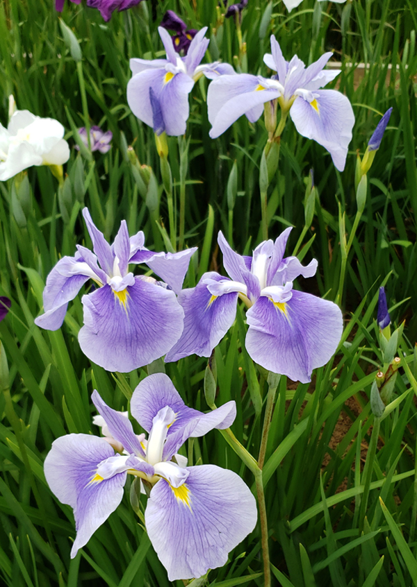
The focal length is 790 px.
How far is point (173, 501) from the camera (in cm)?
48.8
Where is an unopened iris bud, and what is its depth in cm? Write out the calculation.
Location: (375, 142)
Edge pixels: (362, 173), (390, 107)
Size in pixels = √((390 - 362)² + (173 - 107)²) = 72 px
True size ≈ 6.6 cm
Distance from the camera = focal length × true size / size in pixels = 790 × 6.6 / 72 = 72.4 cm
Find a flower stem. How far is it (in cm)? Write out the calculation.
Location: (267, 415)
Edge pixels: (260, 468), (274, 373)
Size in pixels = √((274 - 260)² + (468 - 373)²) = 96 px
True size ≈ 6.8 cm
Distance from the camera = focal length × true size / size in pixels = 790 × 6.8 / 96 = 56.0 cm
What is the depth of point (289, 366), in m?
0.516
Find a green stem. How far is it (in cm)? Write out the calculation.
Location: (369, 470)
Edge pixels: (359, 533), (377, 418)
Size in pixels = √((377 - 359)² + (533 - 418)²) = 116 px
True size ≈ 9.1 cm
Distance from the camera = focal length × true size / size in pixels = 790 × 9.1 / 116 = 62.0 cm
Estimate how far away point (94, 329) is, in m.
0.528
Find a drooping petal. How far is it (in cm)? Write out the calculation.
Location: (83, 481)
Edge pixels: (71, 434), (94, 531)
Size in pixels = √((94 - 71)² + (531 - 434)²) = 100 px
True size ≈ 6.5 cm
Distance from the camera = focal length × true size / size in pixels = 790 × 6.5 / 100 = 51.4 cm
